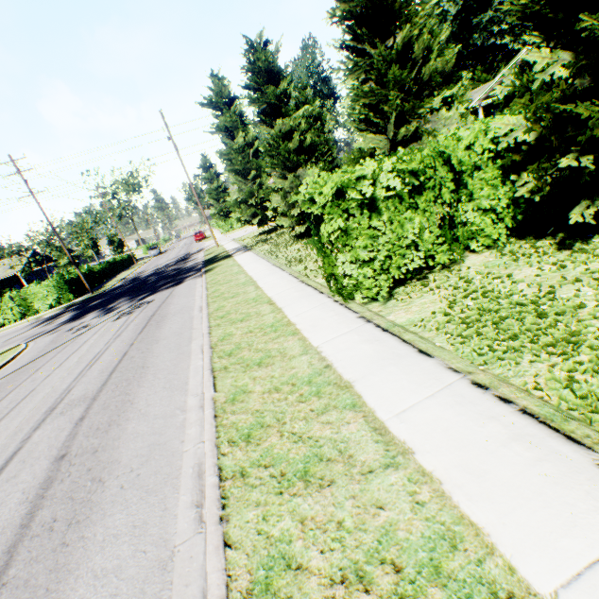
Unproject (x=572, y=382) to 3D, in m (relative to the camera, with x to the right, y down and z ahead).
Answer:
(2.86, 0.87, 3.18)

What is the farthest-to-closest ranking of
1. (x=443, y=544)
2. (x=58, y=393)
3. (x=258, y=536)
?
1. (x=58, y=393)
2. (x=258, y=536)
3. (x=443, y=544)

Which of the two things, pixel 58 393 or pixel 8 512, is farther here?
pixel 58 393

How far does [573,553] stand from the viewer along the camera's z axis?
1.96m

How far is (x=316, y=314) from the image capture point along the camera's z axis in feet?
22.5

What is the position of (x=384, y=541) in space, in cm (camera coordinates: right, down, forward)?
(66, 189, 236)

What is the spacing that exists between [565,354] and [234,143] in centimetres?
2512

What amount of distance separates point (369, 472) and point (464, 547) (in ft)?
2.99

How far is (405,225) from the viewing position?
20.4 ft

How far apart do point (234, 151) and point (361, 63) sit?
1378 cm

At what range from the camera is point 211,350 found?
6.87 m

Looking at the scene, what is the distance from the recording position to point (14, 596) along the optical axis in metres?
3.06

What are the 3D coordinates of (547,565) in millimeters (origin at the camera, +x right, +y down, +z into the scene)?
(1598, 1716, 1951)

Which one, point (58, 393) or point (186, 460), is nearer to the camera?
point (186, 460)

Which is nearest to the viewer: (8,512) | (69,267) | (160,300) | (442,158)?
(8,512)

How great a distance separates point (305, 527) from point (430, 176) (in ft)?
21.7

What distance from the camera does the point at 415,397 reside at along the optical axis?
3.62m

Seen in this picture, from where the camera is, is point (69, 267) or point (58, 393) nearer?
point (58, 393)

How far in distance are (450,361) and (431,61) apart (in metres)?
12.0

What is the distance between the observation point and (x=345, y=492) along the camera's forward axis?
111 inches

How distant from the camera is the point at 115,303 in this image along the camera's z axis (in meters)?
18.4

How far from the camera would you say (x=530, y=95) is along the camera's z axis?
20.8ft

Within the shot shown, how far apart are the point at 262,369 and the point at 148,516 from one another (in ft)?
8.23
